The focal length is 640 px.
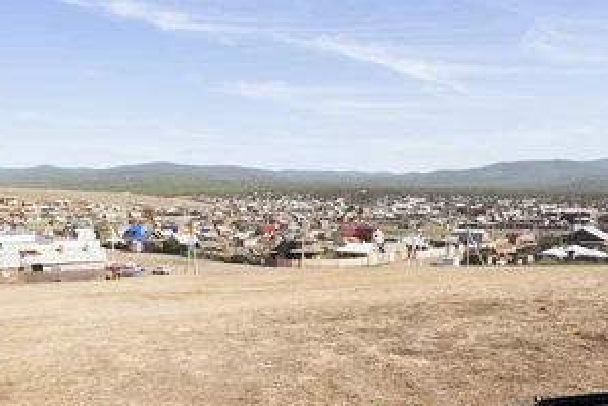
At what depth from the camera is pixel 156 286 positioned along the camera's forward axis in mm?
25571

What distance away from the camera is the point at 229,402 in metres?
8.02

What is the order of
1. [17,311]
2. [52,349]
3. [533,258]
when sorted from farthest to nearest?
[533,258], [17,311], [52,349]

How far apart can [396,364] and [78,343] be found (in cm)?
664

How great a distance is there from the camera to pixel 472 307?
1369 cm

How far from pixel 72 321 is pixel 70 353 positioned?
4844mm

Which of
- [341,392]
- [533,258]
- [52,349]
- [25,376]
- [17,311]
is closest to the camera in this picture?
[341,392]

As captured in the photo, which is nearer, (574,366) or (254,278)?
(574,366)

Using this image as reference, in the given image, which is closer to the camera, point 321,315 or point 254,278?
point 321,315

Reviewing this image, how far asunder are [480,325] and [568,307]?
7.91ft

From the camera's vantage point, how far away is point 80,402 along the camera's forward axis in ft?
27.4

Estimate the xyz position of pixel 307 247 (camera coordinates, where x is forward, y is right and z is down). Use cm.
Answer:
(6520, 29, 480)

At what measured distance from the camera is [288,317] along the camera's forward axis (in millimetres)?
14149

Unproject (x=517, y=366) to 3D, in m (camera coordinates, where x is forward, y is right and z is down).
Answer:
(8.88, 3.04, 2.34)

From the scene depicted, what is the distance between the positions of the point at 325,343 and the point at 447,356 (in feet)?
7.74

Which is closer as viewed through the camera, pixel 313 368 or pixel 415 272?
pixel 313 368

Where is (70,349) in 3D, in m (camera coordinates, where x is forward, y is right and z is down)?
(11.82, -4.45, 2.82)

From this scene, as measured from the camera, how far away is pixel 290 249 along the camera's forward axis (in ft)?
217

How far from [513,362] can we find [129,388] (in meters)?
5.60

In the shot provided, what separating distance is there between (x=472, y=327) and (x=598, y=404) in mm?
6384

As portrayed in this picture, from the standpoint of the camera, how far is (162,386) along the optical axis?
8971mm

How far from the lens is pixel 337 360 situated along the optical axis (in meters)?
9.93

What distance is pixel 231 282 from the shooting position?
2698 cm
